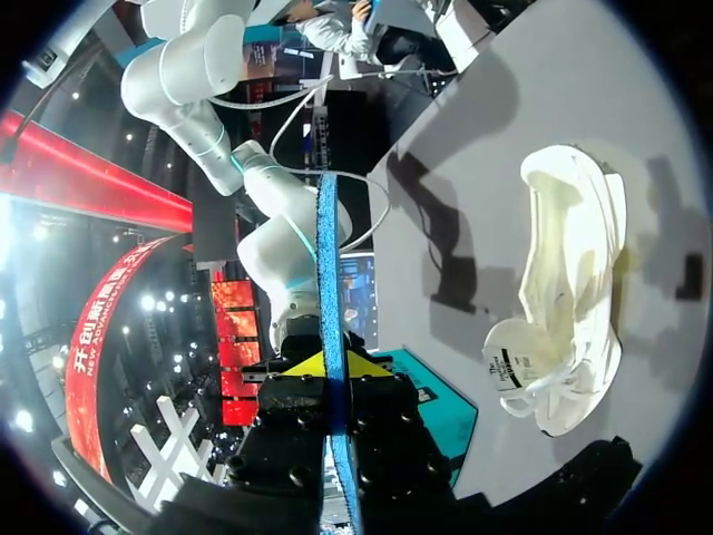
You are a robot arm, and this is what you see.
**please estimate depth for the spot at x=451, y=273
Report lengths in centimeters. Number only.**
43.3

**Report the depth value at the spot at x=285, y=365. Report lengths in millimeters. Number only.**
178

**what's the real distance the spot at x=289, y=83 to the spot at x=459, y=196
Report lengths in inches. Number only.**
185.2

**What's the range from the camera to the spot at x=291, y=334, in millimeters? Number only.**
206

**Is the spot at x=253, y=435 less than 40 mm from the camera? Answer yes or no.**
no

